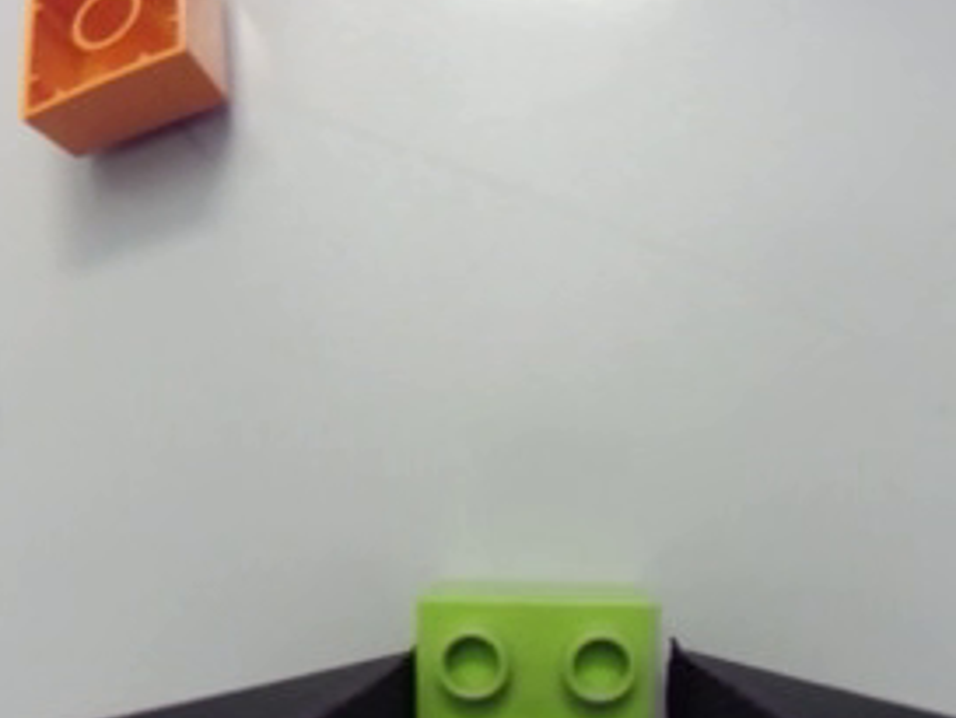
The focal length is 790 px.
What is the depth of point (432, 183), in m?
0.122
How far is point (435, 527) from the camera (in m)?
0.119
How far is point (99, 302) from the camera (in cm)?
12.1
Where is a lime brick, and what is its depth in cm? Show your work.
Position in the image: (534, 653)
Endpoints: (418, 703), (656, 703)
Size in pixels = 656 − 418 = 238 px
Actual size ≈ 3.3 cm
Distance = focal length × actual size / size in pixels = 790 × 3.3 / 238 = 11.0 cm
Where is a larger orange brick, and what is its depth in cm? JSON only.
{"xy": [124, 15], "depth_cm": 10.6}
